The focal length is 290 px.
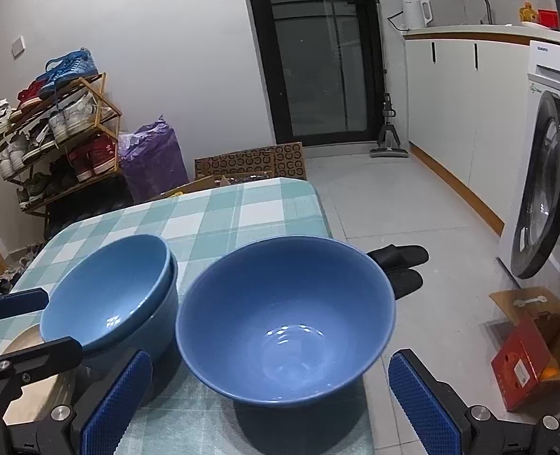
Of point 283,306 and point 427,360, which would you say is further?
point 427,360

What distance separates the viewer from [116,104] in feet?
3.623

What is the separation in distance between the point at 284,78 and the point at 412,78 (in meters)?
0.838

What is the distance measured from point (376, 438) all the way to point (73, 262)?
0.776 metres

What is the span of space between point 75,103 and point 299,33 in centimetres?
136.2

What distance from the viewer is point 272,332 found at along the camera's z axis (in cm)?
27.3

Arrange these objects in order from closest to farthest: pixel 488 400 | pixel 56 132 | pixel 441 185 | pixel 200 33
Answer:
pixel 488 400 < pixel 56 132 < pixel 200 33 < pixel 441 185

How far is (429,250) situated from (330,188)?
2.250 ft

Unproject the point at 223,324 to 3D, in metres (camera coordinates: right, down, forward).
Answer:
(-0.052, 0.087, 0.248)

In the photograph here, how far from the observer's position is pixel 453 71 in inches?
43.61

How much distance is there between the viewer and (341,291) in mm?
262

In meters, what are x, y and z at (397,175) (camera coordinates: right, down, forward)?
(0.705, -0.332, 1.634)

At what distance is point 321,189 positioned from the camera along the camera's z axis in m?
1.573

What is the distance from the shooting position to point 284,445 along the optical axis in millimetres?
183

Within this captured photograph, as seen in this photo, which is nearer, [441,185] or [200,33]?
[200,33]

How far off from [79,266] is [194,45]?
1.108m

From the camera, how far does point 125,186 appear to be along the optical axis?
121.9 centimetres

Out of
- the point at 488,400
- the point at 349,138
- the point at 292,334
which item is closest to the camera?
the point at 292,334

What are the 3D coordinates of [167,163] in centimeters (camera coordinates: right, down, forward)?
(-45.1, -27.2, 109.5)

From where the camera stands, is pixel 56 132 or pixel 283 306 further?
pixel 56 132

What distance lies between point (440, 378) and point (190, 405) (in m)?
0.671

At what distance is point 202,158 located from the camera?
1.272m

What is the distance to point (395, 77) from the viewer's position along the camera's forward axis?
1.661 meters
